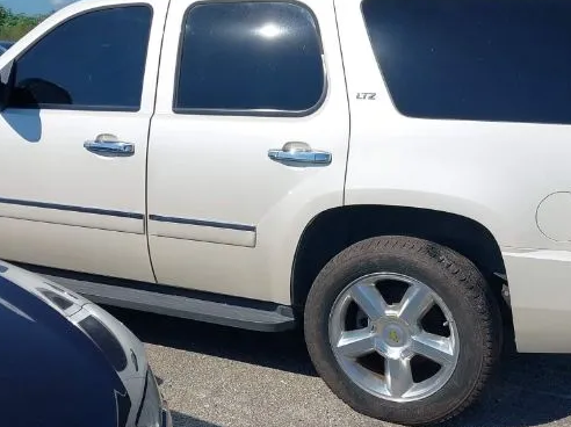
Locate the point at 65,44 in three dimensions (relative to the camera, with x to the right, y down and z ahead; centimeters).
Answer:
(-120, -92, 431)

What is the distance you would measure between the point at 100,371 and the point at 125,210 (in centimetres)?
202

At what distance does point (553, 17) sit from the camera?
11.3ft

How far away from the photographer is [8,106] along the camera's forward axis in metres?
4.29

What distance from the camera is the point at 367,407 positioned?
3.68 m

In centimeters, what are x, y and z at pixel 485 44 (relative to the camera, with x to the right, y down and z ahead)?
(87, -74, 351)

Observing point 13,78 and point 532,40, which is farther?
point 13,78

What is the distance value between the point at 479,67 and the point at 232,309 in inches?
63.5

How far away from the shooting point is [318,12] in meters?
3.76

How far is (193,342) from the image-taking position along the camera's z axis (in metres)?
4.58

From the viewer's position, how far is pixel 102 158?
4.01m

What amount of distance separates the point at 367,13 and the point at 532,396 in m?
2.05

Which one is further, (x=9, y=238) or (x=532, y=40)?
(x=9, y=238)

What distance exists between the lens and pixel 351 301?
370 centimetres

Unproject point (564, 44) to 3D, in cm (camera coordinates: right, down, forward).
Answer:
(117, -71, 340)

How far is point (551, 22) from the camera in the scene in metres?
3.43

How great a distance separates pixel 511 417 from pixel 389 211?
1.13m

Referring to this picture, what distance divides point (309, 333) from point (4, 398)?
2.09 meters

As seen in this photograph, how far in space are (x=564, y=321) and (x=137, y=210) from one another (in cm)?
205

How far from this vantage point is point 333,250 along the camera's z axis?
3.95 metres
